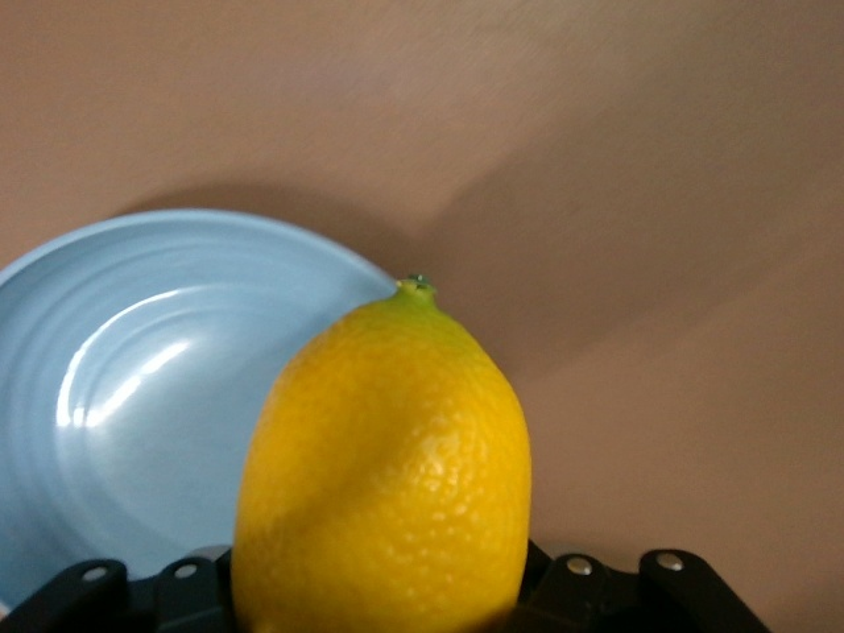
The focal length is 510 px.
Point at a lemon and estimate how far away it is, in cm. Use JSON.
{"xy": [385, 500], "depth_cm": 8.7}
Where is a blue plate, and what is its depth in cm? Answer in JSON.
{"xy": [150, 326], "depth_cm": 18.2}
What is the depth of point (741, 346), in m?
0.221
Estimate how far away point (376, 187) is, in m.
0.185
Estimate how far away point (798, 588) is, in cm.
27.0
